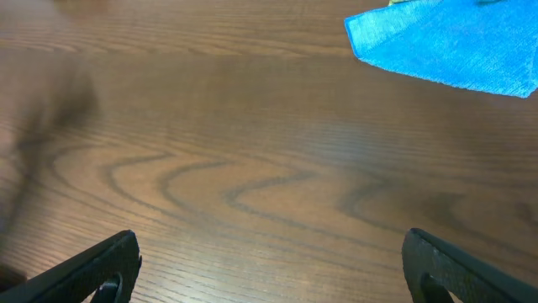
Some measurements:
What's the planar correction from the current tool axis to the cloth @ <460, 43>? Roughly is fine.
24 centimeters right; 5 centimeters up.
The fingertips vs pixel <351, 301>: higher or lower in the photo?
Higher.
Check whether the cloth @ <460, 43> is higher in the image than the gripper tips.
Yes.
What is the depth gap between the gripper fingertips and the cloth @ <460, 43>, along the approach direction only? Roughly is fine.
About 29 centimeters.
